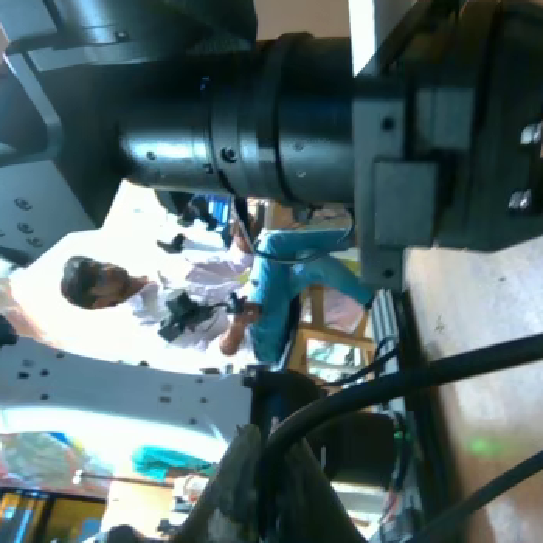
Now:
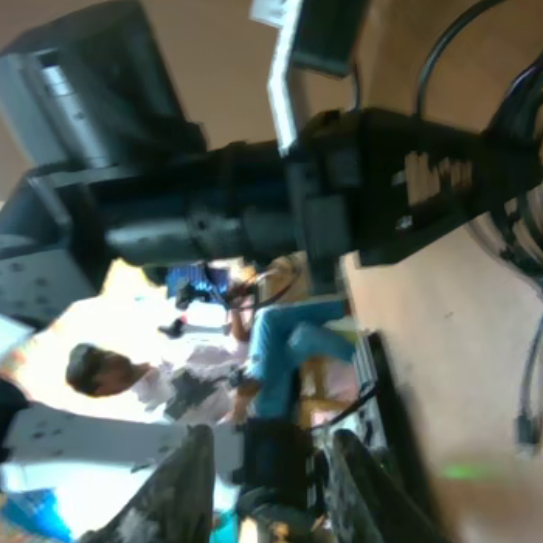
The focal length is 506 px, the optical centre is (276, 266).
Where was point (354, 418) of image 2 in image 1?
[371, 375]
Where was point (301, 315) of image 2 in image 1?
[306, 243]
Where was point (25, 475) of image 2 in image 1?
[6, 419]
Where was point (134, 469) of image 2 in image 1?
[130, 417]
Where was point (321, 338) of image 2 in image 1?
[324, 268]
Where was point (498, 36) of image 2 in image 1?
out of view
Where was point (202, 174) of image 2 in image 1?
[248, 84]
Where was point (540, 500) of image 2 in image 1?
out of view
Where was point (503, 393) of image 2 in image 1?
out of view
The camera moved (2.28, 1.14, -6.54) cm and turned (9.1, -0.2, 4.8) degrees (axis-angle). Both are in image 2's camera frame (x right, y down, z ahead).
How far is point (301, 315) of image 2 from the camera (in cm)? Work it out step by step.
In image 1: (306, 243)
Lens distortion: small
Corrected for the turn = (306, 243) rotated by (-9.1, 0.2, -4.8) degrees = (309, 321)
Disparity in x = 309 − 301 = 8 px, too small to triangulate
Estimated depth ≈ 186.0 cm
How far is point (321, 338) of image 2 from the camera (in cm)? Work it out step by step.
In image 1: (324, 268)
Lens distortion: small
Corrected for the turn = (324, 268) rotated by (-9.1, 0.2, -4.8) degrees = (330, 345)
Disparity in x = 330 − 321 = 9 px, too small to triangulate
Estimated depth ≈ 179.9 cm
